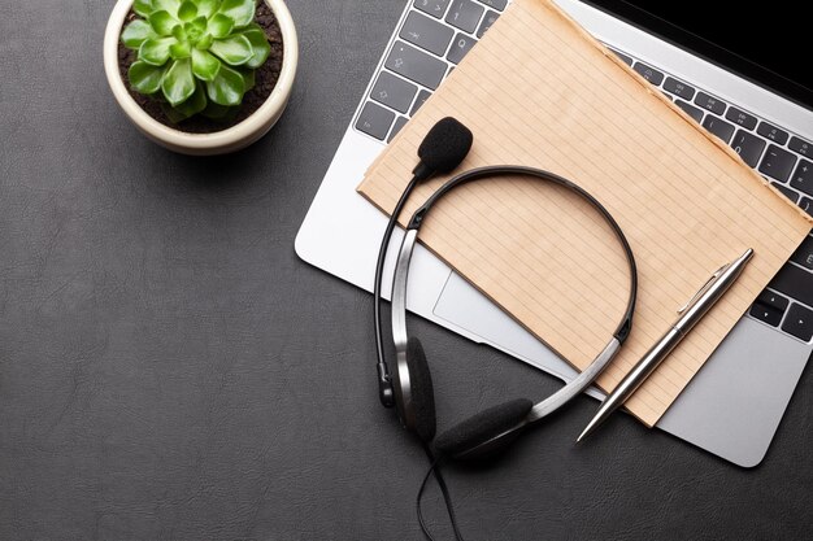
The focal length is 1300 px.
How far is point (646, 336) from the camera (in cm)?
73.2
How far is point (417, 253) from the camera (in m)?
0.74
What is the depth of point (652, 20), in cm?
75.0
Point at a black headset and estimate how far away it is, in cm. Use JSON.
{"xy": [411, 349], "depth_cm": 71.5}
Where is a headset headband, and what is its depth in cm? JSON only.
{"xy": [403, 283], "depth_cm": 71.9}
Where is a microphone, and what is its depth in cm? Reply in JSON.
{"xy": [430, 164], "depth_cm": 72.4}
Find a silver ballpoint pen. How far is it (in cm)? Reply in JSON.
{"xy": [669, 339], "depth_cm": 72.2}
